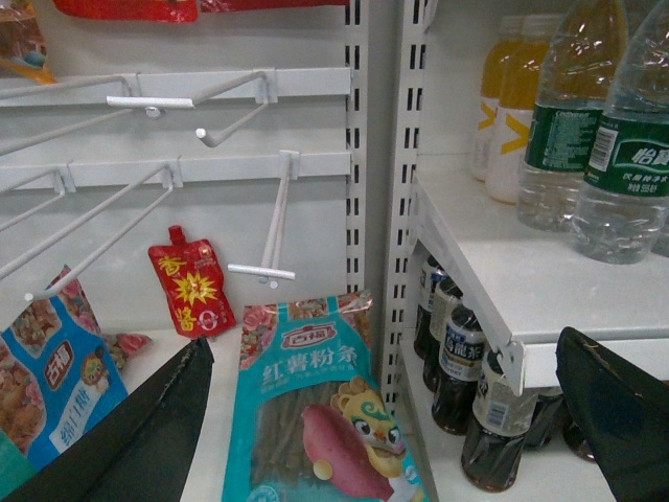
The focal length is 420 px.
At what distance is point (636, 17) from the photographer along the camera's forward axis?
318mm

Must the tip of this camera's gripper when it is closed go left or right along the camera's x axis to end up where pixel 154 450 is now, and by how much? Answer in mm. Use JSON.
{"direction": "left", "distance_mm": 42}

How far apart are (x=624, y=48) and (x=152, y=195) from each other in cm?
51.9

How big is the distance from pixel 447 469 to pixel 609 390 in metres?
0.482

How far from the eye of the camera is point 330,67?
0.472 metres

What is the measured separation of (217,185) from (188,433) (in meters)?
0.499

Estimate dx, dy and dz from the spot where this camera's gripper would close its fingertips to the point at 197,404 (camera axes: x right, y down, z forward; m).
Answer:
(-0.040, 0.008, -0.011)

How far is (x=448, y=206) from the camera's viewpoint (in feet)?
1.514

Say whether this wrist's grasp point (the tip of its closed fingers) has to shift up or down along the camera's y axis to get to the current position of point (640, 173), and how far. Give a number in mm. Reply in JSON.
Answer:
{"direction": "up", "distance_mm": 90}

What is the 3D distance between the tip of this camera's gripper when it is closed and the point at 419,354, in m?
0.603

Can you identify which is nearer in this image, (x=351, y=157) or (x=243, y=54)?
(x=243, y=54)

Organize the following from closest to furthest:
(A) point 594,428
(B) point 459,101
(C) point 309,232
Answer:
(A) point 594,428 < (B) point 459,101 < (C) point 309,232

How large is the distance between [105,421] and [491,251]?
35.0cm

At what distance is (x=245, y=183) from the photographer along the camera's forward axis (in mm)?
550

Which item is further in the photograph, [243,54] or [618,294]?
[243,54]

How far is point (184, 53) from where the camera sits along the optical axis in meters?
0.461

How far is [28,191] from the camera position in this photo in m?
0.512

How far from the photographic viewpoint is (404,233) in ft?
2.043

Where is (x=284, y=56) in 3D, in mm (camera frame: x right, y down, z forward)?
(-68, -238, 478)

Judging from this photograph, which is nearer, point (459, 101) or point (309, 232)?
point (459, 101)

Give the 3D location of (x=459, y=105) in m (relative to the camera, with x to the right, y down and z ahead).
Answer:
(0.146, -0.202, 0.529)

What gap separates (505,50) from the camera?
1.393ft

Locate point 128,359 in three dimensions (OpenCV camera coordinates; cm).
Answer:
(-31.0, 13.7, 59.8)

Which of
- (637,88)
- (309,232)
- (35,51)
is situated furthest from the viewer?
(309,232)

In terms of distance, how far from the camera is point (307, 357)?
0.536 meters

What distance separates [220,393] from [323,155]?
33.3 cm

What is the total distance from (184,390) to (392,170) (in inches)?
20.91
